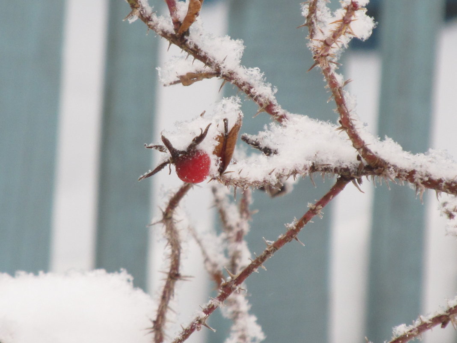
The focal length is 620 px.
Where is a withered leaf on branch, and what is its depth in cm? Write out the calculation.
Pixel: (227, 143)
Endpoints: (219, 173), (240, 114)
Apparent size = √((240 - 219)² + (173 - 114)²) = 63 px
Physical size ≈ 2.1 cm
Depth = focal length × physical size / apparent size = 620 × 2.1 / 63 = 20.7 cm
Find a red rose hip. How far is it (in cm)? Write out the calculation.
Pixel: (193, 166)
Endpoints: (176, 172), (210, 160)
Apparent size = √((210 - 176)² + (172 - 160)²) = 36 px
Physical size ≈ 1.2 cm
Depth = focal length × physical size / apparent size = 620 × 1.2 / 36 = 20.7 cm
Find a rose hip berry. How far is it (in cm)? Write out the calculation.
Pixel: (185, 160)
Endpoints: (140, 176), (210, 158)
Apparent size = √((210 - 140)² + (176 - 158)²) = 72 px
Physical size ≈ 2.4 cm
Depth = focal length × physical size / apparent size = 620 × 2.4 / 72 = 20.7 cm
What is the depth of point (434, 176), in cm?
22.4
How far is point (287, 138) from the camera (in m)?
0.23
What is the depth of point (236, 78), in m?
0.23
